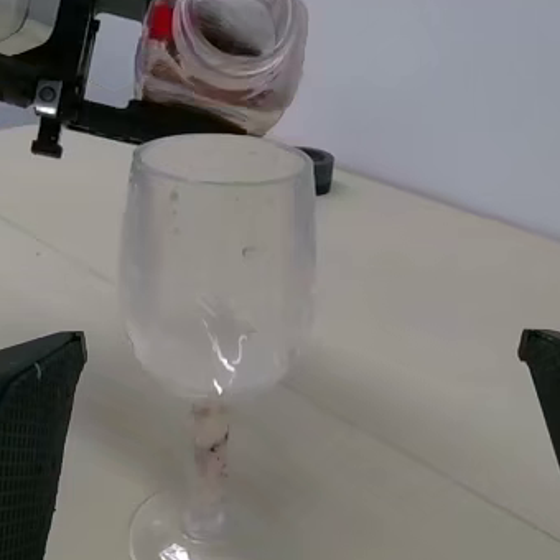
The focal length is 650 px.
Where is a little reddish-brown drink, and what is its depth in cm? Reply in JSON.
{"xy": [210, 84], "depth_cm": 22.1}
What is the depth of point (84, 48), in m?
0.237
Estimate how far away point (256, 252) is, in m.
0.185
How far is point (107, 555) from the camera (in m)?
0.262
